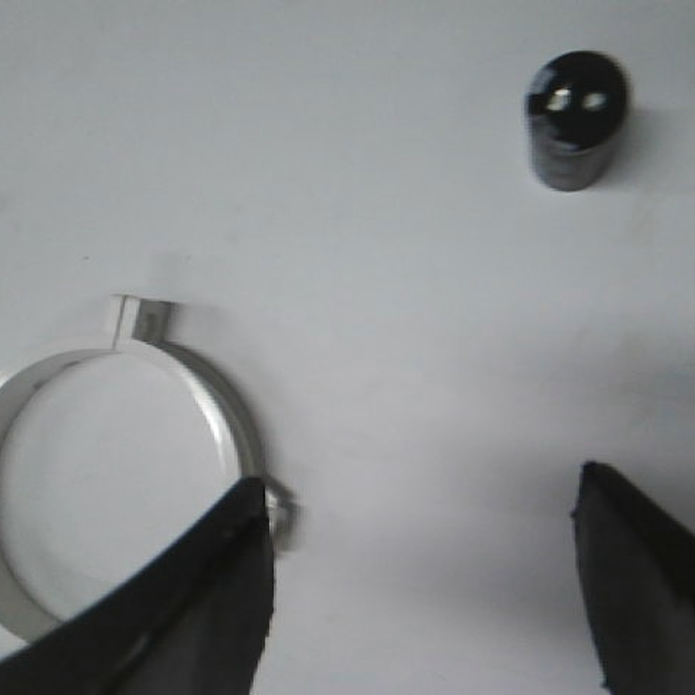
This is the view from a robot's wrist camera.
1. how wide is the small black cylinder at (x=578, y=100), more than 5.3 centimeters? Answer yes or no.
no
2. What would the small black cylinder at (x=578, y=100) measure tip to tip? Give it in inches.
around 1.9 inches
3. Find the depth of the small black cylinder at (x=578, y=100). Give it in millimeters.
around 214 millimeters
